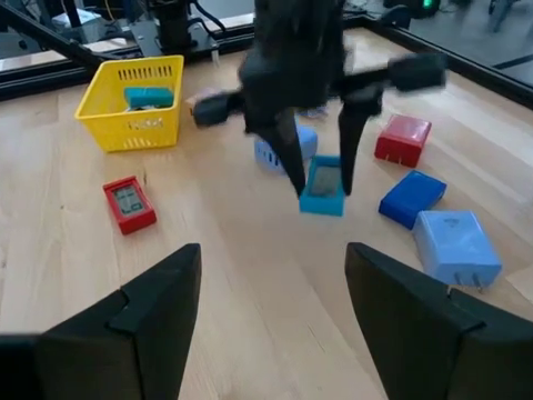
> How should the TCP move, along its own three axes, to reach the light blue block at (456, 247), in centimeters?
In the gripper frame, the offset from the fingertips to the light blue block at (456, 247) is 15.1 cm to the right, 7.5 cm down and 14.6 cm forward.
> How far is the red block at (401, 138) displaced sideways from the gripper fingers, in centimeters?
The horizontal offset in the image from the tool tip to the red block at (401, 138) is 15.4 cm to the right.
